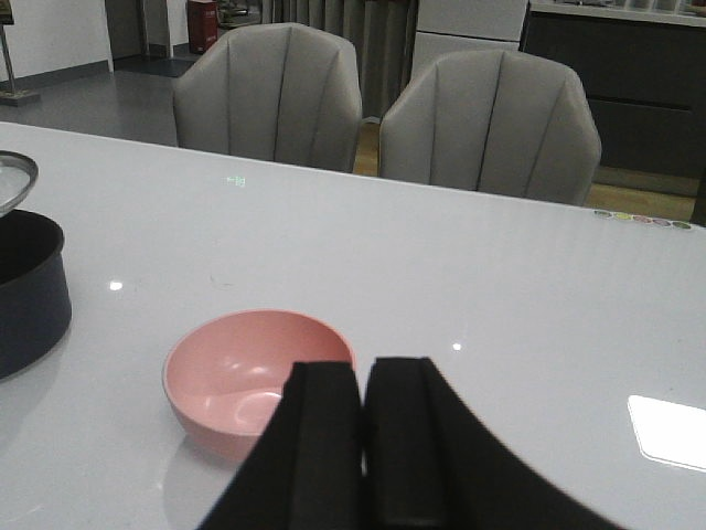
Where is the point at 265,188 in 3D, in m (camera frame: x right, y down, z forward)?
(-0.130, -0.097, 0.831)

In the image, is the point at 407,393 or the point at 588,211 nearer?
the point at 407,393

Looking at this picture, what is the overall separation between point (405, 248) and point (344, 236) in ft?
0.263

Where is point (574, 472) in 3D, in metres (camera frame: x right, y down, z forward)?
(0.161, 0.158, 0.394)

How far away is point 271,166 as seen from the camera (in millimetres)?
916

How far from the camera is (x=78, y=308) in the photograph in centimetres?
52.3

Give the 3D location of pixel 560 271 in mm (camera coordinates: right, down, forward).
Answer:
(255, 23, 660)

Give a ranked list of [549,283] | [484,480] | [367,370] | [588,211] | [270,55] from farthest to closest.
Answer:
1. [270,55]
2. [588,211]
3. [549,283]
4. [367,370]
5. [484,480]

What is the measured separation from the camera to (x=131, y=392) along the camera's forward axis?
433mm

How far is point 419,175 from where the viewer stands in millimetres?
1297

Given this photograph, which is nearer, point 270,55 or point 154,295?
point 154,295

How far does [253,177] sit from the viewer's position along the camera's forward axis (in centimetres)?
86.9

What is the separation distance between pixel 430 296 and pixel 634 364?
0.203 meters

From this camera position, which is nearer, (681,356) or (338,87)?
(681,356)

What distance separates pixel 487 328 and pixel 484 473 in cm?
48.8

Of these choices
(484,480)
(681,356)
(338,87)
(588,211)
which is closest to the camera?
(484,480)

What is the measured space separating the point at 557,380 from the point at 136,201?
0.581m

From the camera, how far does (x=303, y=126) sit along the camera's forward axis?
139.6 centimetres

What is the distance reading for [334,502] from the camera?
7.3 cm

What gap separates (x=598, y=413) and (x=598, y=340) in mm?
110

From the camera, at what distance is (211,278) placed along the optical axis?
590 millimetres

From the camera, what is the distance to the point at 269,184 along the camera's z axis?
845 millimetres

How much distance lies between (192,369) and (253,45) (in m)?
1.179
